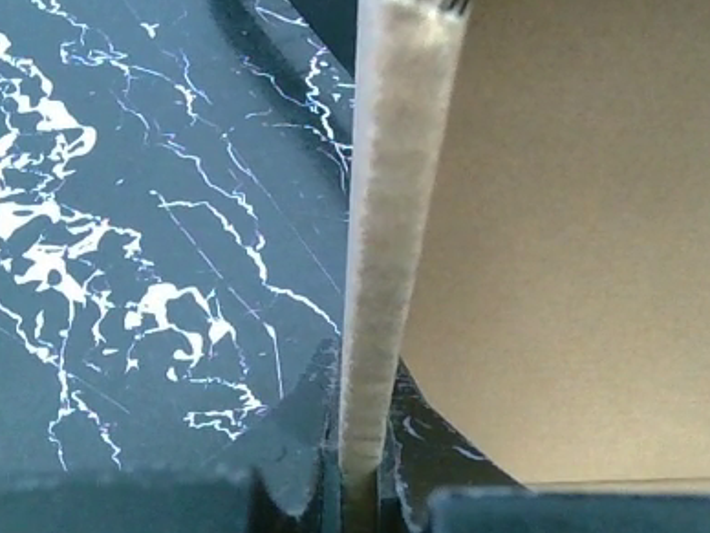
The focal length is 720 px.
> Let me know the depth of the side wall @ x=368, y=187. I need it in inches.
2.4 in from the camera.
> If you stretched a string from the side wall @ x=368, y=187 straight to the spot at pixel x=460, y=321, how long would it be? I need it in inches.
Estimated: 3.8 in.
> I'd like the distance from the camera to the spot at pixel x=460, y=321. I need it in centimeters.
It's roughly 15.3 cm from the lens.
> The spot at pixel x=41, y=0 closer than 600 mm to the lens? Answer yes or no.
Yes
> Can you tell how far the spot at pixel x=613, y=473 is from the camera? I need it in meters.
0.204 m from the camera.
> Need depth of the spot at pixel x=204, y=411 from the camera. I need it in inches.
Depth: 9.9 in.
